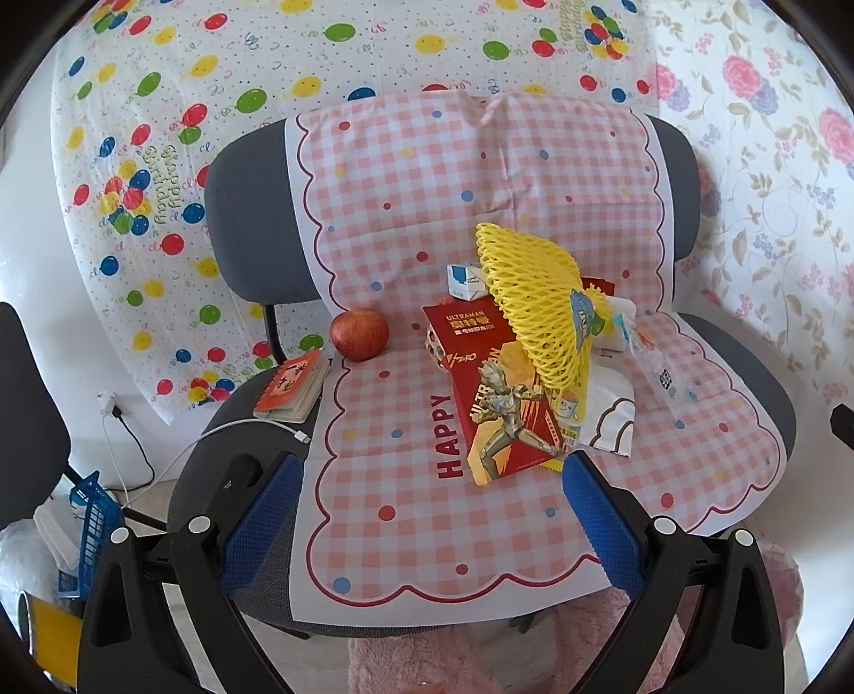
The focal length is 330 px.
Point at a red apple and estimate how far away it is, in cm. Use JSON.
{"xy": [357, 333], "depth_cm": 42.8}
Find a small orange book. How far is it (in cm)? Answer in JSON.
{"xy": [289, 396], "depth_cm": 36.0}
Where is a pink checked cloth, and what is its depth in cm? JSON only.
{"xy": [395, 179], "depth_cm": 36.5}
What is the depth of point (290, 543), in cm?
24.5
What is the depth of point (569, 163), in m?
0.371
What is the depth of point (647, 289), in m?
0.467
